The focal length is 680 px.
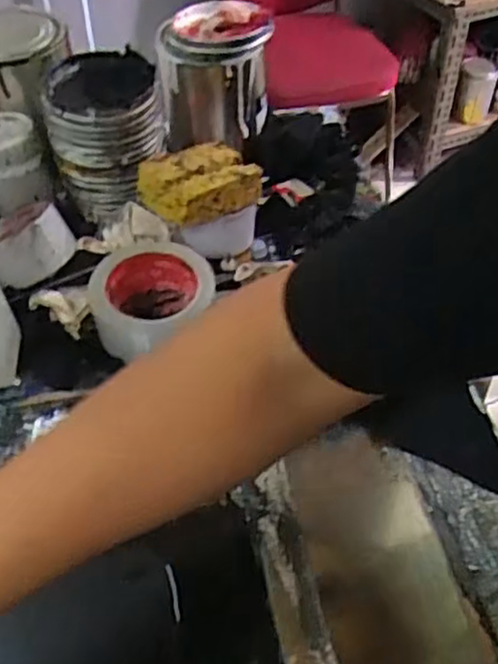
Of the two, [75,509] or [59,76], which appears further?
[59,76]

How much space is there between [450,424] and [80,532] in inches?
12.21

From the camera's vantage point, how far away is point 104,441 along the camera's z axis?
1.066ft

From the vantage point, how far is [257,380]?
1.093 ft

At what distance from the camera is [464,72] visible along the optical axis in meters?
2.065

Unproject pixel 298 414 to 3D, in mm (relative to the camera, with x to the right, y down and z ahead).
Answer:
(25, 42, 343)

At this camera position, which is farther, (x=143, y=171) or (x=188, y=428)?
(x=143, y=171)

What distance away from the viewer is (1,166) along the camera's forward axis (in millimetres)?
640

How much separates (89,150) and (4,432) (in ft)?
0.863

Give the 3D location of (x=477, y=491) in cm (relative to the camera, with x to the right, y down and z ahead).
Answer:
(17.2, 12.0, 49.7)

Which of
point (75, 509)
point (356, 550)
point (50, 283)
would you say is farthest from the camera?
point (50, 283)

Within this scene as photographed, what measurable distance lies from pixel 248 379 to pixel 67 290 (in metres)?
0.318

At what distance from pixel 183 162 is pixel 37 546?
409mm

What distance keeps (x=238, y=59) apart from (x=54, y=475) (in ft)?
1.644

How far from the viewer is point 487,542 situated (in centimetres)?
47.1

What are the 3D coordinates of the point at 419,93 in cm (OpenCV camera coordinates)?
(51.4, -71.3, 205.5)

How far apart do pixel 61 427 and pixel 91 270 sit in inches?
11.69

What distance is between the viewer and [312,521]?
0.546 metres

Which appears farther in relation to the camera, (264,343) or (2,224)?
(2,224)

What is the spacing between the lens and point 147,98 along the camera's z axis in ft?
2.092

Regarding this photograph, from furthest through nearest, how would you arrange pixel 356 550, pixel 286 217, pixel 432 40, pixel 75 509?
pixel 432 40 → pixel 286 217 → pixel 356 550 → pixel 75 509

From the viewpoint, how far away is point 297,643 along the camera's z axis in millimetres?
378

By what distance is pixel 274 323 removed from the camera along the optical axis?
33.2cm
